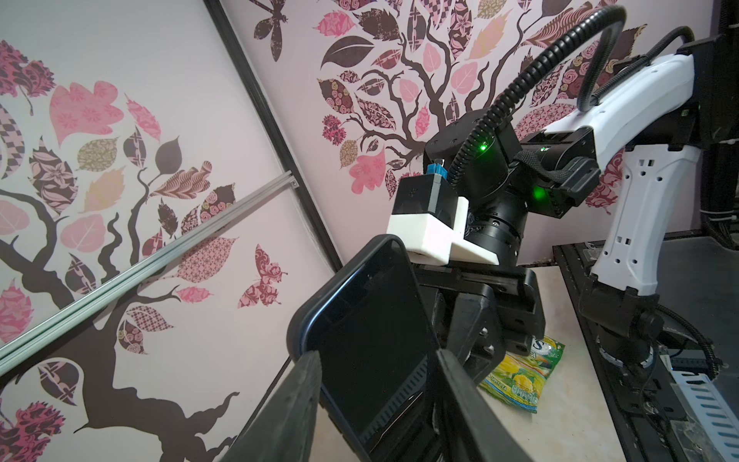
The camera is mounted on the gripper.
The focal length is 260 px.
Input: If I'm looking through this camera, how far away is the phone case at pixel (372, 351)?
Output: 12.5 cm.
Input: Tell me which of the surface at (646, 322) and the surface at (407, 314) sits nearer to the lens.
Output: The surface at (407, 314).
Input: Please give distance of the surface at (407, 314) from the phone case at pixel (372, 351).
Output: 2.8 cm.
